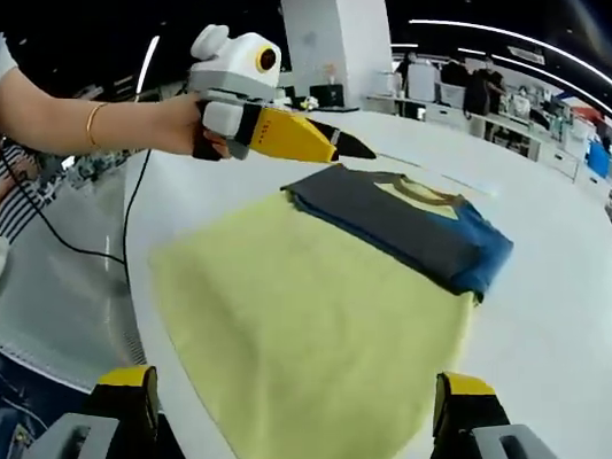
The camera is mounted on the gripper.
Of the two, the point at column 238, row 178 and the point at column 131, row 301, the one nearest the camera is the point at column 131, row 301.
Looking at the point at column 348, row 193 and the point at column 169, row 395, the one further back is the point at column 348, row 193.
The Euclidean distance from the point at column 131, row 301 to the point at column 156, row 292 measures 0.046 m.
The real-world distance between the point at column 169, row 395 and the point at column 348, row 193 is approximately 0.358 m.
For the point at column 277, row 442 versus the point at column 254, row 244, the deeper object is the point at column 254, row 244.
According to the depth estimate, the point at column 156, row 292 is 0.249 m from the camera.
